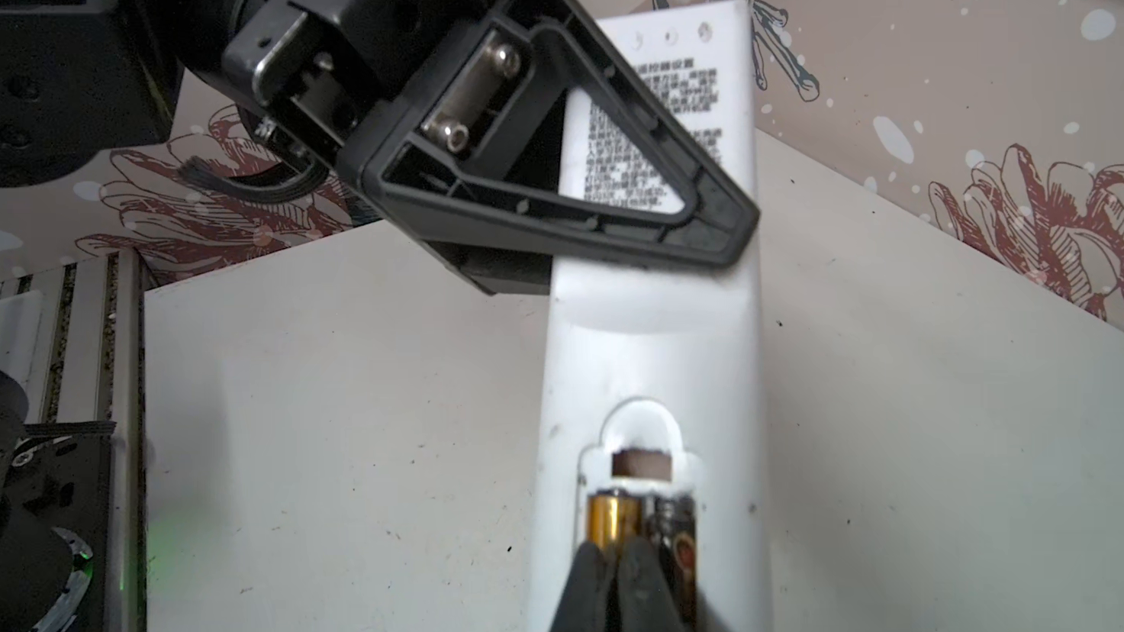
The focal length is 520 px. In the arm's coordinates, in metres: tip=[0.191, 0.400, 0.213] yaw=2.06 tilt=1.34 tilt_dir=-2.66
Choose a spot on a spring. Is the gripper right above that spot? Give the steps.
Spring: pixel (665, 506)
Spot straight below the gripper: below the image
Offset right in the image: about 0.010 m
Offset up in the image: about 0.007 m
Image right, in the arm's axes = (cos(yaw), sin(yaw)) = (cos(2.06), sin(2.06)) = (-0.470, 0.883)
Image up, in the arm's axes = (-sin(yaw), cos(yaw)) = (-0.883, -0.470)
Move = offset right * image right + offset up * image up = 0.010 * (-0.470, 0.883) + 0.007 * (-0.883, -0.470) = (-0.011, 0.006) m
Target = tip + move = (0.191, 0.400) + (-0.011, 0.006) = (0.180, 0.406) m
Length of the move = sqrt((-0.011)^2 + 0.006^2) = 0.013 m
Lined up (within 0.02 m)? 0.013 < 0.02, so yes
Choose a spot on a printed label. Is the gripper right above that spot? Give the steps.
Printed label: pixel (629, 155)
Spot straight below the gripper: below the image
Offset right in the image: about 0.004 m
Offset up in the image: about 0.071 m
Image right, in the arm's axes = (cos(yaw), sin(yaw)) = (cos(2.06), sin(2.06)) = (-0.470, 0.883)
Image up, in the arm's axes = (-sin(yaw), cos(yaw)) = (-0.883, -0.470)
Move = offset right * image right + offset up * image up = 0.004 * (-0.470, 0.883) + 0.071 * (-0.883, -0.470) = (-0.065, -0.030) m
Target = tip + move = (0.191, 0.400) + (-0.065, -0.030) = (0.126, 0.370) m
Length of the move = sqrt((-0.065)^2 + (-0.030)^2) = 0.072 m
Lined up (within 0.02 m)? 0.072 >= 0.02, so no
